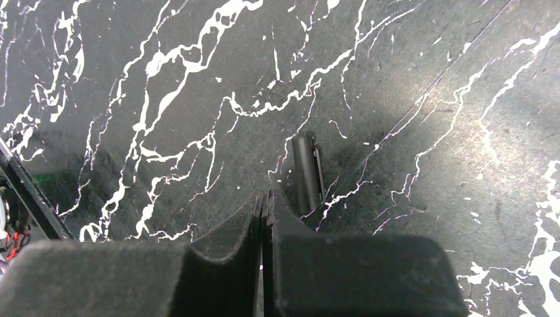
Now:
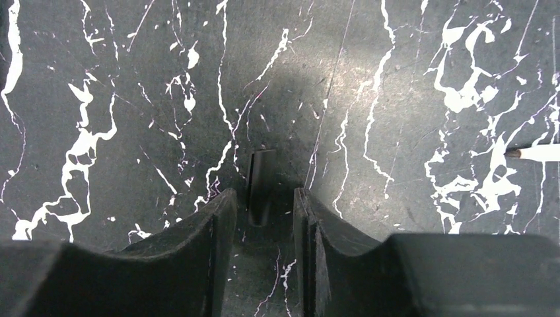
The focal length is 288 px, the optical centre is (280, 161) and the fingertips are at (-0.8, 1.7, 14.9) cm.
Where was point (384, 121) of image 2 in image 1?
[524, 92]
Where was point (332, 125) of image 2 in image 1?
[460, 74]
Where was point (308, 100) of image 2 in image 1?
[449, 37]
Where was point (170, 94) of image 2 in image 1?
out of view
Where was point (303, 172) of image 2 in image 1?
[402, 109]
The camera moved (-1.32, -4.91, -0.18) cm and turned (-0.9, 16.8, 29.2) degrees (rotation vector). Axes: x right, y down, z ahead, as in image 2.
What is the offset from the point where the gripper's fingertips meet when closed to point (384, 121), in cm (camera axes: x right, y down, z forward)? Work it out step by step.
Match in image 1: (524, 92)
Lens distortion: small
With the camera's turn undone = (524, 92) rotated by (0.9, -16.8, -29.2) degrees = (356, 23)
Disparity in y = 23 - 121 = -98 px
Pixels from centre = 23 - 161 = -138 px
Depth = (focal length * move down - pixels from centre * move ahead) / disparity = (288 * (-4.91) - (-138) * (-0.18)) / (-98) = (-1414.08 - 24.84) / (-98) = -1438.92 / (-98) = 14.7 cm
Right of the camera = (x - centre x) * depth / focal length = (384 - 280) * 14.7 / 288 = 5.3 cm
Down from the camera = (y - centre y) * depth / focal length = (121 - 161) * 14.7 / 288 = -2.0 cm
From the fingertips = (right, down, depth) - fingertips = (5.3, -2.0, 14.7) - (-0.8, 1.7, 14.9) = (6.1, -3.7, -0.2) cm
Between the fingers? no
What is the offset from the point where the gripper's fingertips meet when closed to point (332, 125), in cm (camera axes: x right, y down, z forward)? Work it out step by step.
Match in image 1: (460, 74)
Lens distortion: small
With the camera's turn undone = (460, 74) rotated by (0.9, -16.8, -29.2) degrees = (305, 28)
Disparity in y = 28 - 125 = -97 px
Pixels from centre = 28 - 161 = -133 px
Depth = (focal length * move down - pixels from centre * move ahead) / disparity = (288 * (-4.91) - (-133) * (-0.18)) / (-97) = (-1414.08 - 23.94) / (-97) = -1438.02 / (-97) = 14.8 cm
Right of the camera = (x - centre x) * depth / focal length = (332 - 280) * 14.8 / 288 = 2.7 cm
Down from the camera = (y - centre y) * depth / focal length = (125 - 161) * 14.8 / 288 = -1.9 cm
From the fingertips = (right, down, depth) - fingertips = (2.7, -1.9, 14.8) - (-0.8, 1.7, 14.9) = (3.5, -3.6, -0.1) cm
Between the fingers? no
